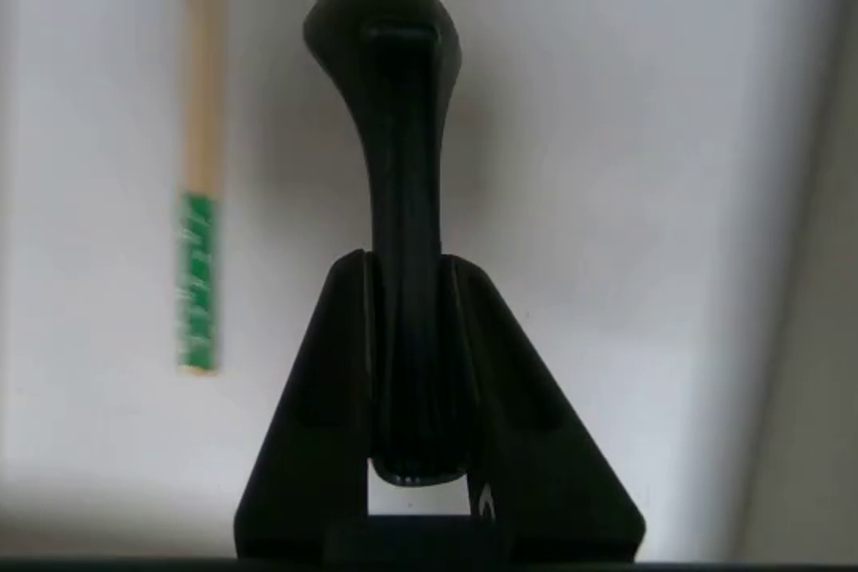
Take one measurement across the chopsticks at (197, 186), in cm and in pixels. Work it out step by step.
Physical size ≈ 1.6 cm
Edge pixels: (181, 186), (221, 187)
Apparent size = √((221 - 181)² + (187 - 186)²) = 40 px
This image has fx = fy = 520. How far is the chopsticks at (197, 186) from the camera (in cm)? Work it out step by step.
Distance from the camera = focal length × physical size / apparent size = 520 × 1.6 / 40 = 20.8 cm
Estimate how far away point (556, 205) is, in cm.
19.7
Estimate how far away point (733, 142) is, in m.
0.186
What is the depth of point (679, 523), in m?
0.207
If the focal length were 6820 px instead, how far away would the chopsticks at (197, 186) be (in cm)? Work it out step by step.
Distance from the camera = focal length × physical size / apparent size = 6820 × 1.6 / 40 = 272.8 cm
